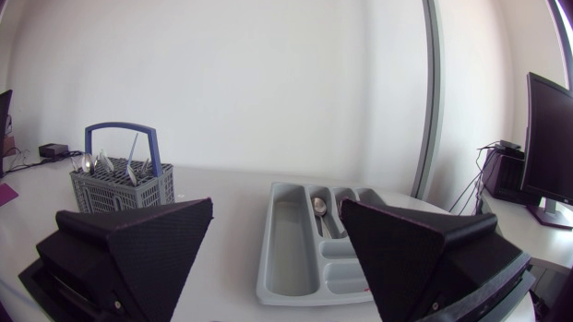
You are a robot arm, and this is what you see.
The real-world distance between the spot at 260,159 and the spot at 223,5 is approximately 25.7 inches.
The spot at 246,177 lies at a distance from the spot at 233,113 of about 9.6 inches.
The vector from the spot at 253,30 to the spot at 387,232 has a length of 32.3 inches.
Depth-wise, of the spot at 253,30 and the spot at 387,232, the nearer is the spot at 387,232.
